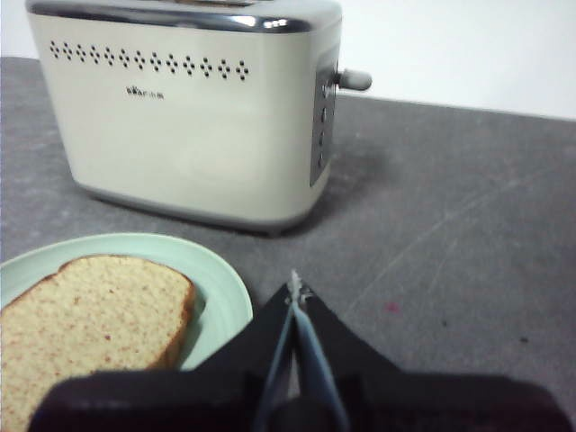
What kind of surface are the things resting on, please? A dark grey, worn-looking surface.
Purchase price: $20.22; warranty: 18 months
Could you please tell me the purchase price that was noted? $20.22
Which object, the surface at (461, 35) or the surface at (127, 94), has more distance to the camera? surface at (461, 35)
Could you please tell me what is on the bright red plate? The plate is pale green; it holds bread.
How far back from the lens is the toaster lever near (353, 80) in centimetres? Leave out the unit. 35.4
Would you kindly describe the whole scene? A cream-coloured toaster stands on a dark grey surface with a pale wall behind it. In front of it, a slice of bread lies on a pale green plate at the left. Dark gripper fingers reach in from the bottom of the view.
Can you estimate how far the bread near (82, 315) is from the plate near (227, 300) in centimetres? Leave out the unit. 9.0
